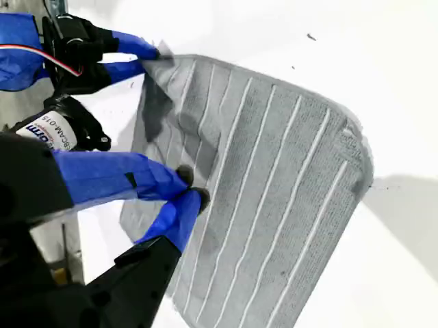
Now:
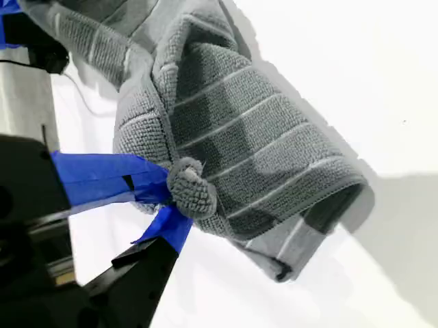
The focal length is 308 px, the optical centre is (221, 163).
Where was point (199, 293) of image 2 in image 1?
out of view
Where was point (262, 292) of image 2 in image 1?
out of view
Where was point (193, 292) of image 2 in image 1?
out of view
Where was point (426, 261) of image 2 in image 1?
out of view
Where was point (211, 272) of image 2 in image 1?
out of view
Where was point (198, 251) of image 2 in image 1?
out of view
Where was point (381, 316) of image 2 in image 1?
out of view
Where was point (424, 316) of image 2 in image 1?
out of view
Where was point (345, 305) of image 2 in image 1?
out of view
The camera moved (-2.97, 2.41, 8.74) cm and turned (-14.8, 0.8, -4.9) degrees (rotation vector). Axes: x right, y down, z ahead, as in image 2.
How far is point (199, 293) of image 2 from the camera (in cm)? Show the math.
Match in image 1: out of view, so can't triangulate
Estimated depth ~ 34.1 cm
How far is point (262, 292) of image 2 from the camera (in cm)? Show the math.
Match in image 1: out of view, so can't triangulate
Estimated depth ~ 26.3 cm
